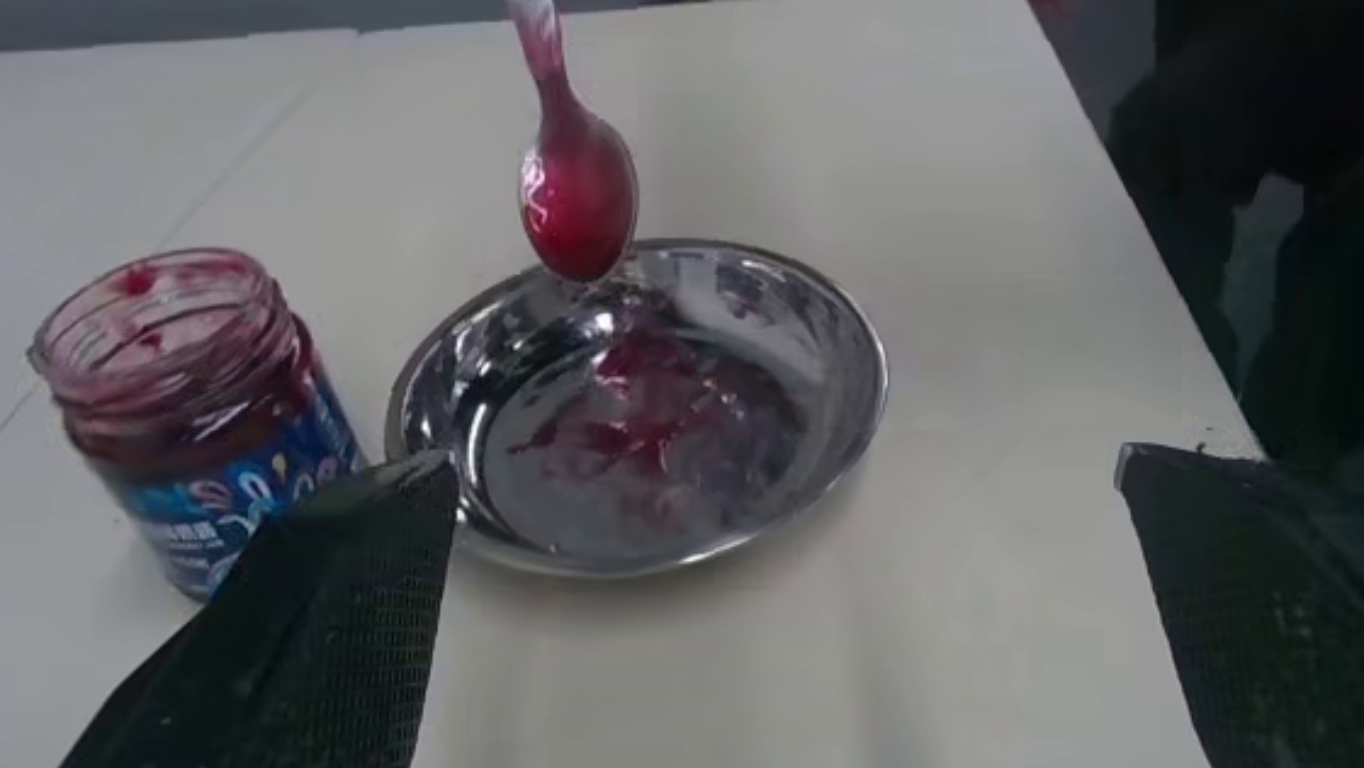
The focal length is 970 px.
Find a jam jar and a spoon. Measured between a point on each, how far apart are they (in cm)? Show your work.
Jam jar: at (188, 380), depth ≈ 20.2 cm
Spoon: at (577, 166), depth ≈ 21.6 cm
Difference in the image plane ≈ 9.3 cm
Depth difference = 21.6 - 20.2 = 1.4 cm
Total distance = sqrt(difference in the image plane^2 + depth difference^2) = sqrt(9.3^2 + 1.4^2) = 9.4 cm
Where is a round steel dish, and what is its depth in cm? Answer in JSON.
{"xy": [647, 416], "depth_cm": 28.1}
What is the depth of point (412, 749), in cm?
8.7
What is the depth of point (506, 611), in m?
0.242
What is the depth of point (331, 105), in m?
0.508
